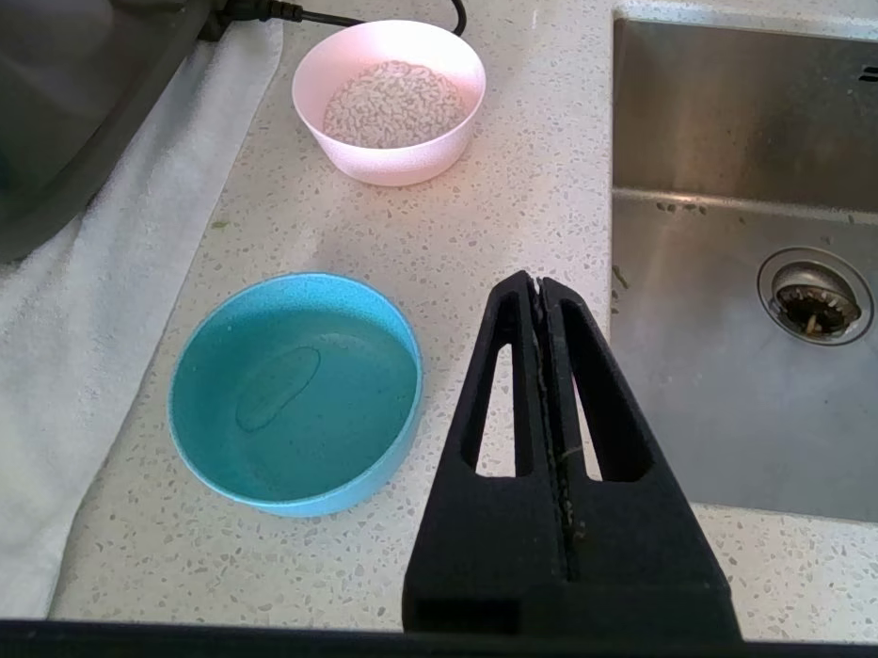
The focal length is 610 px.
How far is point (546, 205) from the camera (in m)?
0.402
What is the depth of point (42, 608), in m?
0.276
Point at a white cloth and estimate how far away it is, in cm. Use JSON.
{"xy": [13, 344], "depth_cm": 34.1}
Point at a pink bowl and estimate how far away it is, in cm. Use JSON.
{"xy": [390, 40], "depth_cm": 43.8}
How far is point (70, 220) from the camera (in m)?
0.353
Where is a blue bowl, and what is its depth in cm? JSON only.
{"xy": [294, 397], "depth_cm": 32.8}
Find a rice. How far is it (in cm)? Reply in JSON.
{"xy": [394, 108], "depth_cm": 43.4}
